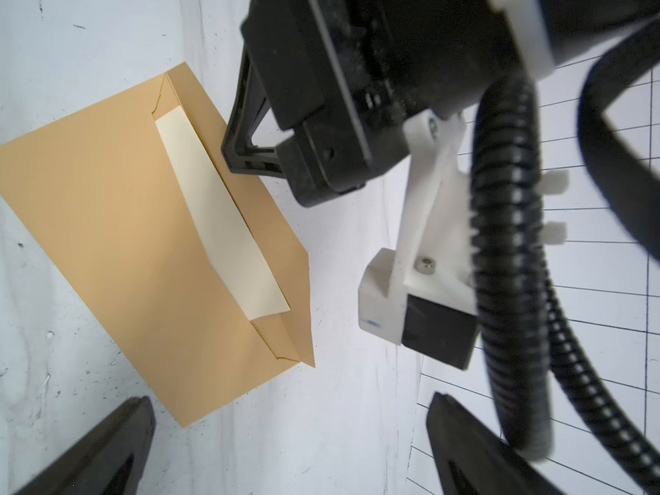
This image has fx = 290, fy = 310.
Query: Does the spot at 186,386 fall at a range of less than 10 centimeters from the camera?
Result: no
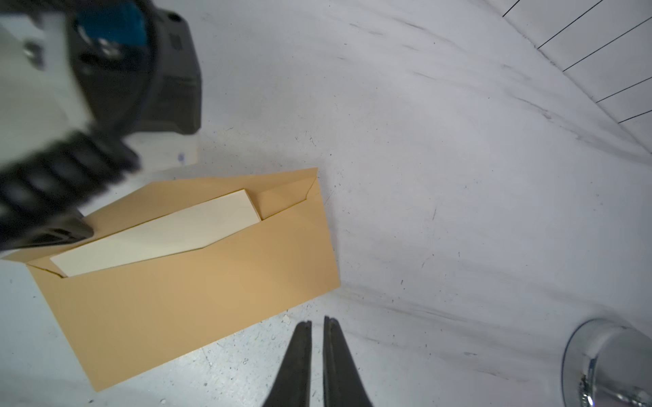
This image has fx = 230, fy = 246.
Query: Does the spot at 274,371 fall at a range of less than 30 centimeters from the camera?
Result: yes
